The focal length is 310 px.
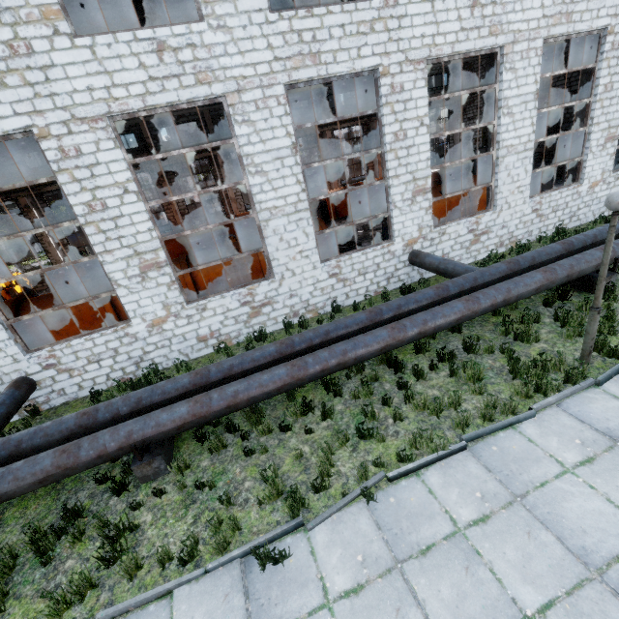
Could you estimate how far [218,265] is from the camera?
40.5 ft

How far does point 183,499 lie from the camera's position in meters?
5.65

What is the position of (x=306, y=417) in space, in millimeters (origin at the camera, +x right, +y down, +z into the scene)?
(-75, 2381, 6832)

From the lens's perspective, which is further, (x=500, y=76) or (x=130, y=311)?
(x=500, y=76)

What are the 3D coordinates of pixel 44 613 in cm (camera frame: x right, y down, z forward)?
(-382, 439, 447)

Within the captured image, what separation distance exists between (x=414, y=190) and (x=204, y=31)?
7.36 m

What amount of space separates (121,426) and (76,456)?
2.63 feet

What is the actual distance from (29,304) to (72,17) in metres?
9.72

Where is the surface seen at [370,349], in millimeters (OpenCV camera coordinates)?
(1335, 872, 6727)

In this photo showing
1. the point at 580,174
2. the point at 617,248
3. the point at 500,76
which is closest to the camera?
the point at 617,248

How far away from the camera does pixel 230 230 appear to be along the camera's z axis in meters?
22.3

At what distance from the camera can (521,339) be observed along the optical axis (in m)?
7.49

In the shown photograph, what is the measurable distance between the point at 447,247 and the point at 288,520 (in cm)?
1062

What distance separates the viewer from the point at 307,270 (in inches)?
409

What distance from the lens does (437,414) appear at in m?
6.00

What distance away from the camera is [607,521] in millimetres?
4051

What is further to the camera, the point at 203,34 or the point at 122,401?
the point at 203,34

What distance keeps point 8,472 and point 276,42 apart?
431 inches

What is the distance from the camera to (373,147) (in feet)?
90.5

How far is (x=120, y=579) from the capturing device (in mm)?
4629

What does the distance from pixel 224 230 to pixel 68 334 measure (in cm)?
1293

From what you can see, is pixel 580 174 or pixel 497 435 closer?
pixel 497 435

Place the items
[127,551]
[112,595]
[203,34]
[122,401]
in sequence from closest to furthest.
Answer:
[112,595] < [127,551] < [122,401] < [203,34]
